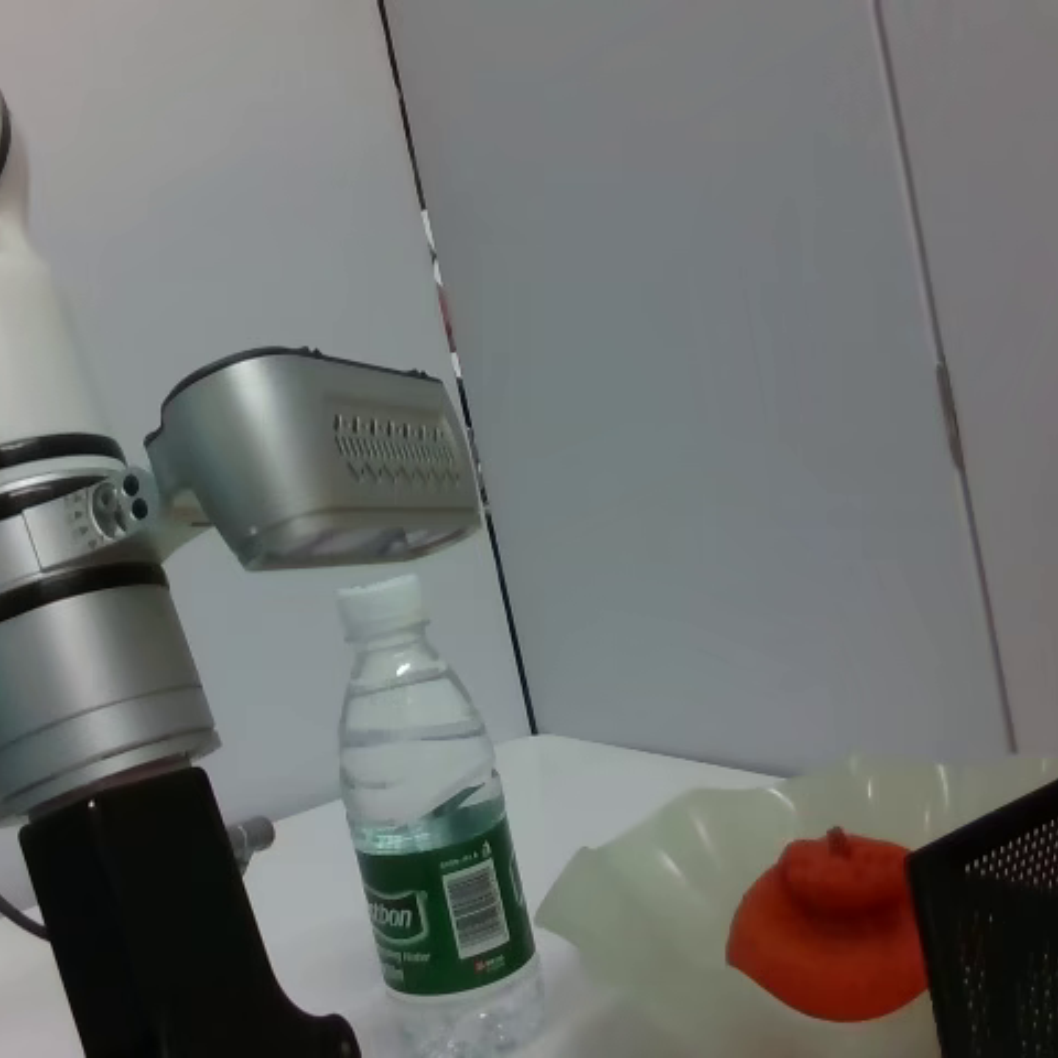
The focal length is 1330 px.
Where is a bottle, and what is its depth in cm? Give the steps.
Pixel: (426, 805)
Endpoints: (354, 836), (502, 804)
Span in the image = √((502 - 354)² + (836 - 804)²) = 151 px
Actual span ≈ 5.7 cm
Distance from the camera = focal length × actual span / span in the image = 1330 × 5.7 / 151 = 50.2 cm
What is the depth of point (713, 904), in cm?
52.8
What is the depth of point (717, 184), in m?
0.698
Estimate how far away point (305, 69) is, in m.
0.921
